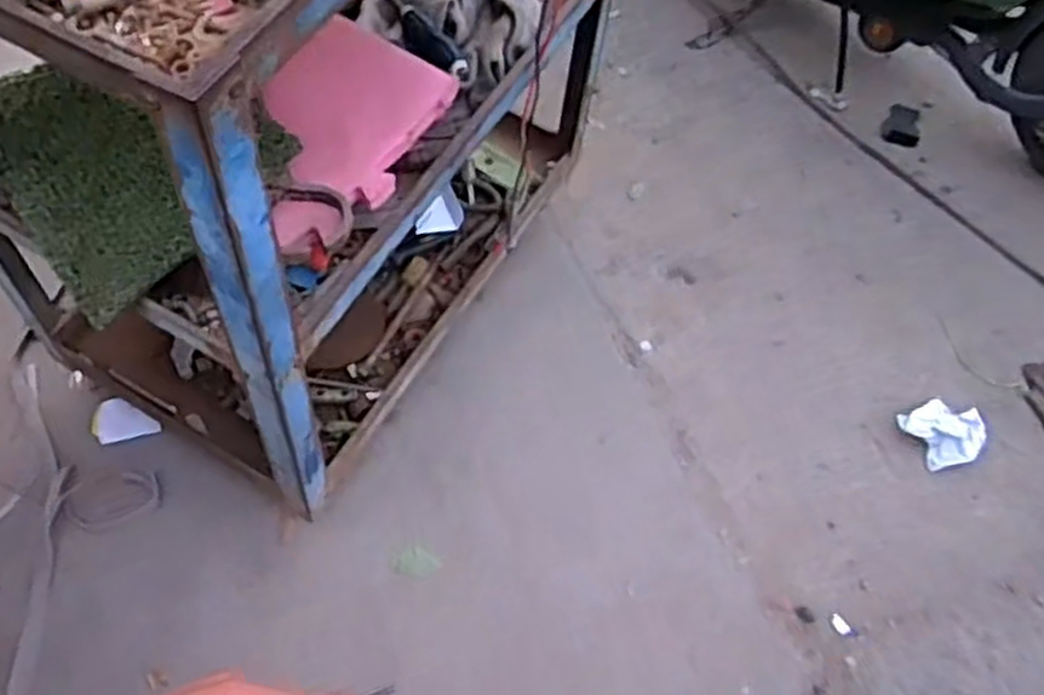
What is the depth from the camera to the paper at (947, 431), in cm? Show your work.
Edges: (911, 437), (976, 407)
Physical size parallel to the image plane ≈ 9.6 cm
Size in pixels = √((976 − 911)² + (437 − 407)²) = 72 px
Focal length ≈ 900 px
Distance from the camera = focal length × physical size ÷ size in pixels = 900 × 9.6 ÷ 72 = 120.0 cm
